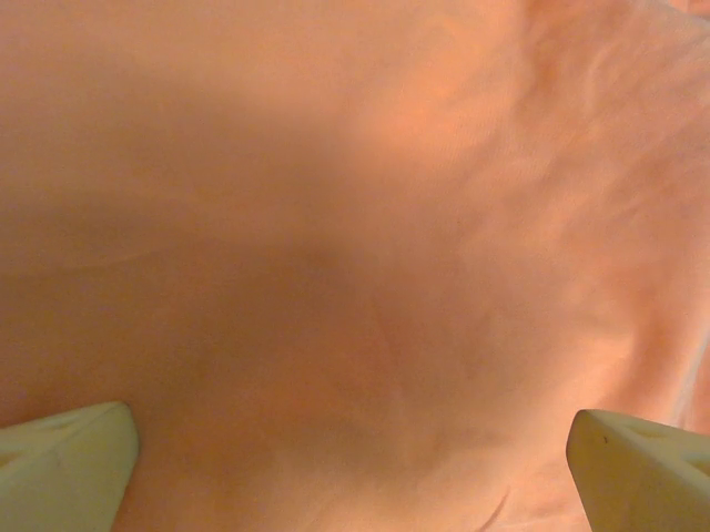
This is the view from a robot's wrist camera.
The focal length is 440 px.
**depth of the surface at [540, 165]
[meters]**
0.168 m

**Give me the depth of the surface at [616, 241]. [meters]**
0.165 m

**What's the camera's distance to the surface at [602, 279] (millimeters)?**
162 mm

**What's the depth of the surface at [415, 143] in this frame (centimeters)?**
13.9 cm

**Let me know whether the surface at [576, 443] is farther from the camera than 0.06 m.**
yes

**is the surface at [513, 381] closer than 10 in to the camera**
yes

